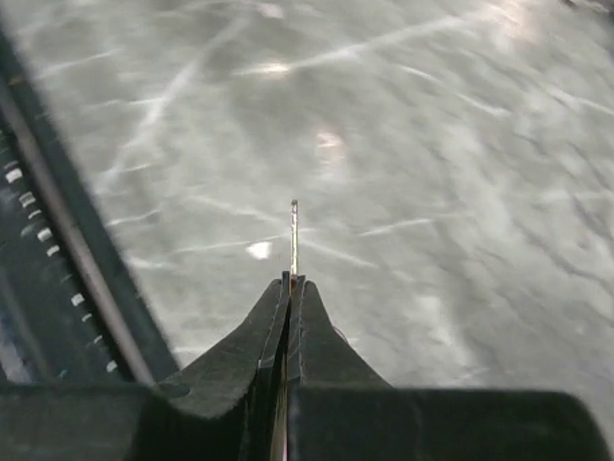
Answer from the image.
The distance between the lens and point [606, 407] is 201 mm.
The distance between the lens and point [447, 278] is 217 mm.
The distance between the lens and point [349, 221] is 230 mm.
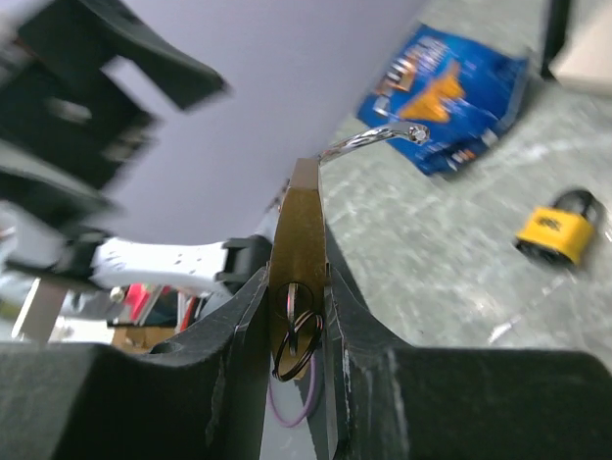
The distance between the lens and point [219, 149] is 747 mm.
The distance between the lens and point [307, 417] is 509 mm.
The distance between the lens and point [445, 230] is 441 mm.
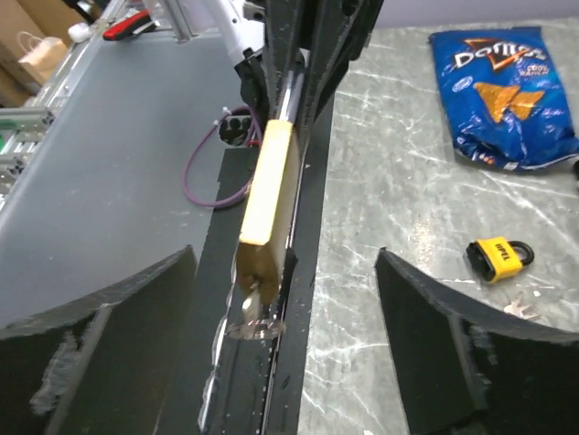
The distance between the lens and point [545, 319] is 385 mm.
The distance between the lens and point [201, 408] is 395 mm.
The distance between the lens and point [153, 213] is 545 mm.
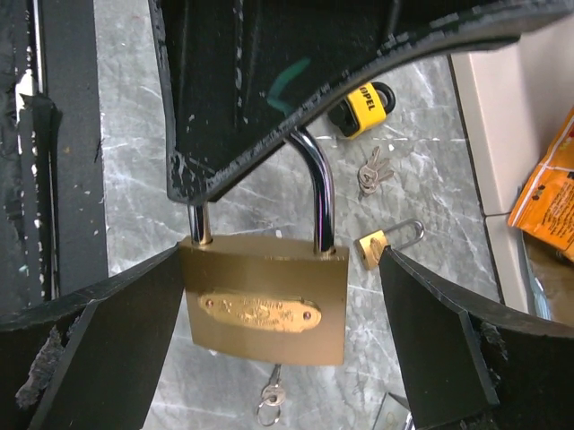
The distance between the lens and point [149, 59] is 277 mm.
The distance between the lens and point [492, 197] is 358 mm.
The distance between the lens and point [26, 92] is 248 mm.
